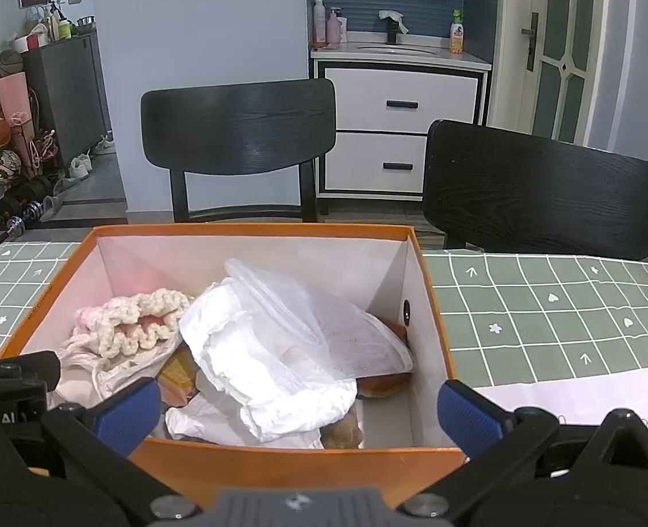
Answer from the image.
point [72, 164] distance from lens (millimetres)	2613
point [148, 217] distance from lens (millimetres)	2037
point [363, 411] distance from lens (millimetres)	330
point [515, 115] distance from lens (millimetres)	1689
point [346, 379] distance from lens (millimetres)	268
